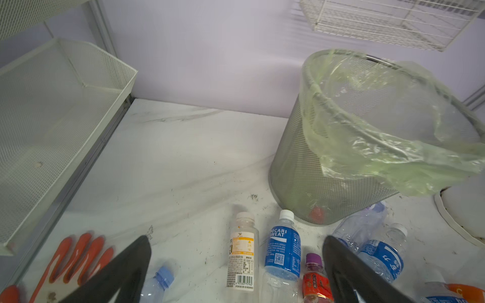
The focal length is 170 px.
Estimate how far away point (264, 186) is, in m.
0.46
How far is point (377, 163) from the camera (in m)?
0.20
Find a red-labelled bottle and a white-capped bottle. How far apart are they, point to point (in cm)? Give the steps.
Red-labelled bottle: pixel (317, 293), depth ≈ 28.6 cm
White-capped bottle: pixel (243, 264), depth ≈ 29.6 cm
Difference across the image ≈ 13.0 cm
Depth difference = 29.6 − 28.6 = 1.0 cm
Straight-line distance = √(difference across the image² + depth difference²) = √(13.0² + 1.0²) = 13.0 cm
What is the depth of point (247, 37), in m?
0.47
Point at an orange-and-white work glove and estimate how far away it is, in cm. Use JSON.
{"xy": [59, 282], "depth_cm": 27.3}
